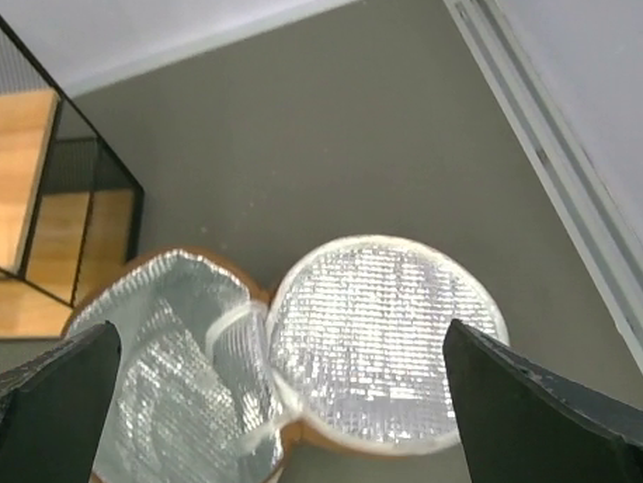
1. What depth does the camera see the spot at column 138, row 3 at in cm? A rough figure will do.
61 cm
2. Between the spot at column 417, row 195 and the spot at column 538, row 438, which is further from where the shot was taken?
the spot at column 417, row 195
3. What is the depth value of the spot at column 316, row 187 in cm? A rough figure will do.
55 cm
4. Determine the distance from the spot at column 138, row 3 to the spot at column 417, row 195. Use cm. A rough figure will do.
38 cm
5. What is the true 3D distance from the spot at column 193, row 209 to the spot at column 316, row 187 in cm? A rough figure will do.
13 cm
